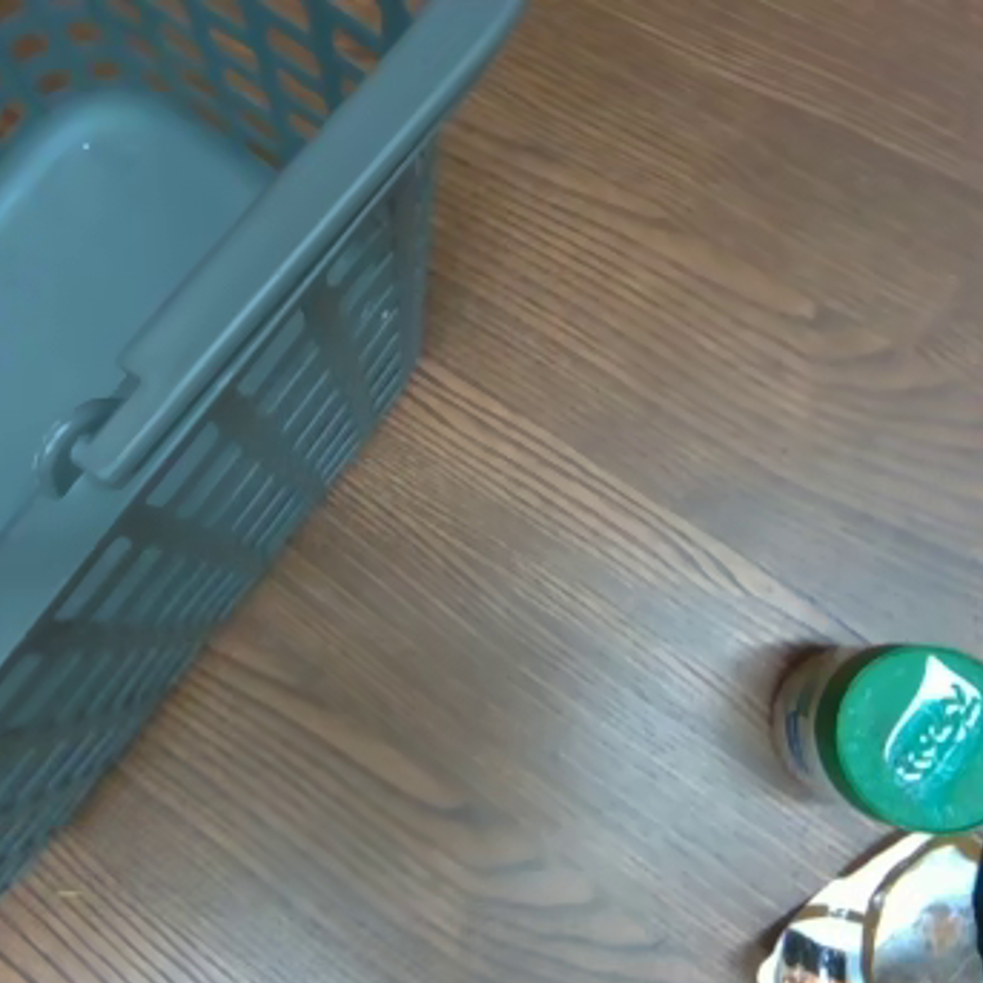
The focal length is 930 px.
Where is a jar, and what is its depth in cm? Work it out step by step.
Position in the image: (921, 735)
Edge pixels: (901, 646), (901, 829)
Span in the image = 829 - 646 = 183 px
True span ≈ 6.3 cm
Depth = focal length · true span / span in the image = 930 · 6.3 / 183 = 32.0 cm
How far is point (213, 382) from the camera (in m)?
0.194
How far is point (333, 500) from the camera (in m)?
0.446
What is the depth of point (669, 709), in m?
0.415
